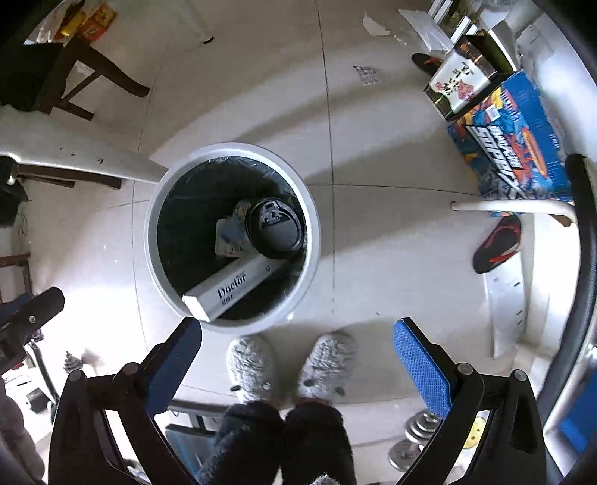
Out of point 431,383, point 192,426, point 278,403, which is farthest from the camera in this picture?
point 192,426

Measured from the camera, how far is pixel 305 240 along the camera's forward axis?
293 millimetres

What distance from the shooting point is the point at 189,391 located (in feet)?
1.978

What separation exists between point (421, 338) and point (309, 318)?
1.556 feet

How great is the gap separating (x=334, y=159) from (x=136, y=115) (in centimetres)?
71.4

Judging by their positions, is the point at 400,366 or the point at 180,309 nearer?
the point at 180,309

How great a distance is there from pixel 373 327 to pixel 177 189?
518 mm

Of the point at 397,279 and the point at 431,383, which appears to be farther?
the point at 397,279

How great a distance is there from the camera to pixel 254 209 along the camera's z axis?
1.107 feet

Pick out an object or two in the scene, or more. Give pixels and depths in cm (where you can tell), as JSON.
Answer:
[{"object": "patterned box", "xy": [463, 82]}, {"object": "black cup lid", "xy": [274, 230], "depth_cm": 33.3}, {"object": "blue comic box", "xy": [515, 138]}, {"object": "long white carton", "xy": [231, 289], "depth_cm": 28.8}]

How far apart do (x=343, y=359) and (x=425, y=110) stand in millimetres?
695

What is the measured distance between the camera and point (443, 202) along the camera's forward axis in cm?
49.5

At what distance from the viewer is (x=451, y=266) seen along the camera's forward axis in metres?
0.504

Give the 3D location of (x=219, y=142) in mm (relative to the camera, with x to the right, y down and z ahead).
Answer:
(-205, -297, 536)

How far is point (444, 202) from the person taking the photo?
49.4cm

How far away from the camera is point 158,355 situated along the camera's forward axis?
7.6 centimetres

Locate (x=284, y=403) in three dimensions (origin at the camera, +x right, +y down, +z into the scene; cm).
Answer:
(-3.3, 40.8, 53.1)

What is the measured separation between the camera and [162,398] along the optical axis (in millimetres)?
65
